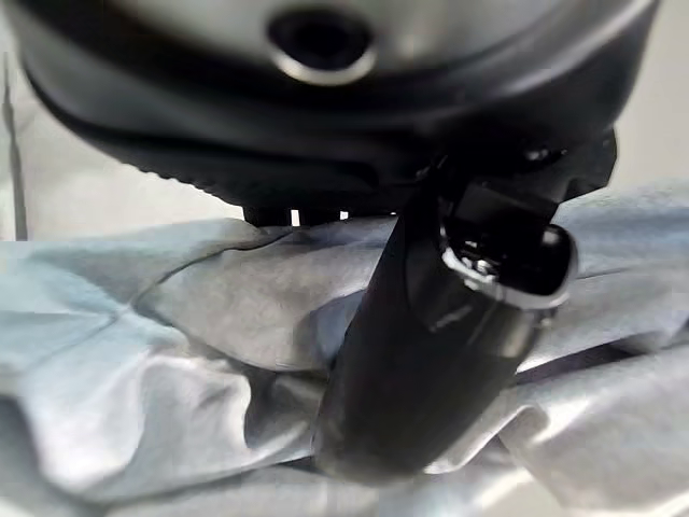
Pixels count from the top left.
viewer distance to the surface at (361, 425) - 87 millimeters
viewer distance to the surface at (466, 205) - 63 millimeters
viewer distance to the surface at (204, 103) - 51 millimeters
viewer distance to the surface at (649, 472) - 108 millimeters
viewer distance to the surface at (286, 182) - 74 millimeters
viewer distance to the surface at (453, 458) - 105 millimeters
